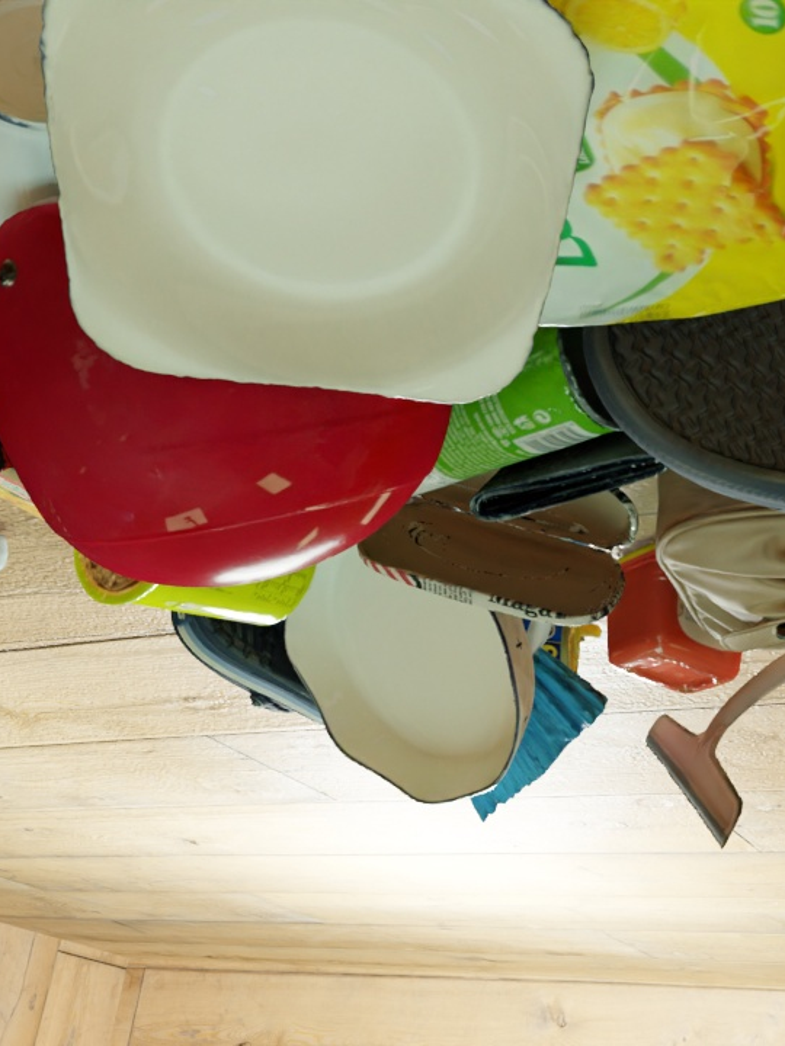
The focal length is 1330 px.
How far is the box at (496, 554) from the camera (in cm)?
76.7
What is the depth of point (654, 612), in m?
0.84
